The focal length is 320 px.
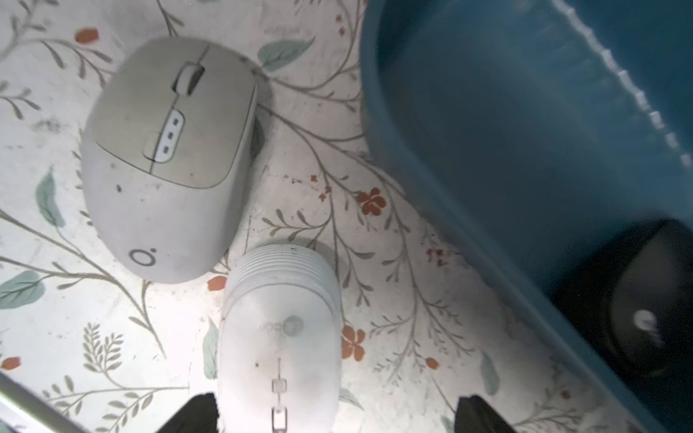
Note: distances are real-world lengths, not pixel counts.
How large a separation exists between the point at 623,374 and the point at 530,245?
7.4 cm

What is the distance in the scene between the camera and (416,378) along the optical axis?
6.99 inches

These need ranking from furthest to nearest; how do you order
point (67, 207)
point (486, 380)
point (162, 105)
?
point (486, 380) → point (67, 207) → point (162, 105)

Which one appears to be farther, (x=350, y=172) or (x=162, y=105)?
(x=350, y=172)

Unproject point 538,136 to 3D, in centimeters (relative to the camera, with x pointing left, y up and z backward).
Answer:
(-11.1, 4.3, -18.8)

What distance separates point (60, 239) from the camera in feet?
0.513

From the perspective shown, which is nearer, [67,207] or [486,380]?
[67,207]

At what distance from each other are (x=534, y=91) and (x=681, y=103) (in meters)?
0.080

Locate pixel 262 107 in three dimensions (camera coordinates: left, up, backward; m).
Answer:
(0.045, 0.054, -0.172)

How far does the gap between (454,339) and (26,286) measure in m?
0.226

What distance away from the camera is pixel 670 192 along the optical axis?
19.8cm

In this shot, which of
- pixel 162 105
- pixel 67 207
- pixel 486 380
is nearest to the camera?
pixel 162 105

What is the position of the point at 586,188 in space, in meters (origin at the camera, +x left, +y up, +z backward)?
(-0.142, 0.015, -0.191)

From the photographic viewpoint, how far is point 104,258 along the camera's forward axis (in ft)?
0.520

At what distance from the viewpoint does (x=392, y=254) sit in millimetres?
178

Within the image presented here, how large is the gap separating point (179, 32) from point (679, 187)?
0.987 feet

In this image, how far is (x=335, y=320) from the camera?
0.154 metres

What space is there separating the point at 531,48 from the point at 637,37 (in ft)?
0.170

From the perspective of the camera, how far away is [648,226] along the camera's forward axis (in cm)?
18.0

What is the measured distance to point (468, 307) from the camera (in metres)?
0.182

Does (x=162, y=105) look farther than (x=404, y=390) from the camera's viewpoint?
No

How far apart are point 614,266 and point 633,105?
9.6cm

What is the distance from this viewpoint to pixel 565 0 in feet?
0.619
